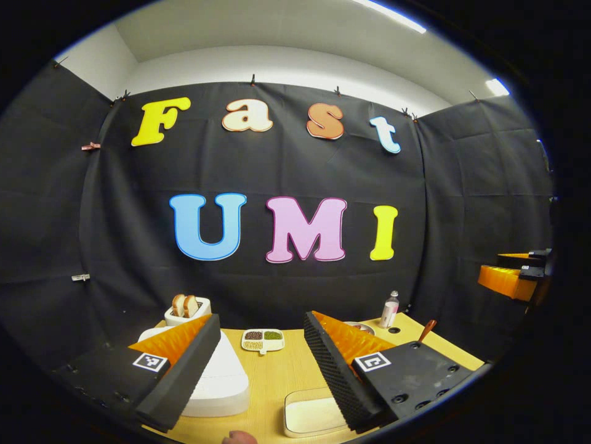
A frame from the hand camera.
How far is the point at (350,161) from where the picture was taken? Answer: Approximately 89.0 cm.
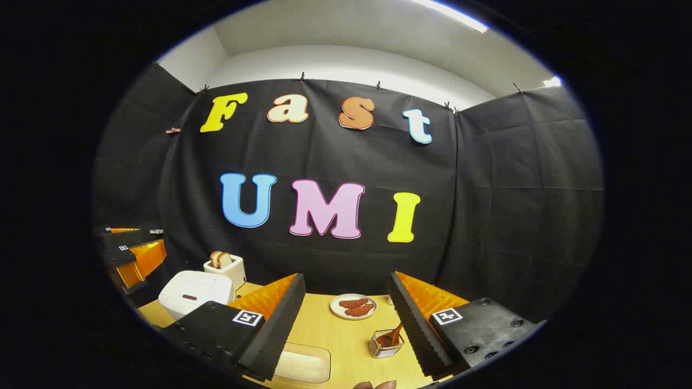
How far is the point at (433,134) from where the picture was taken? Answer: Approximately 94.9 cm.
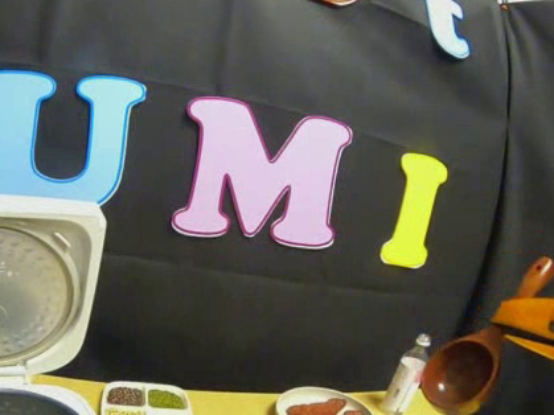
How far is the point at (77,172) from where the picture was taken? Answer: Approximately 70.9 cm.
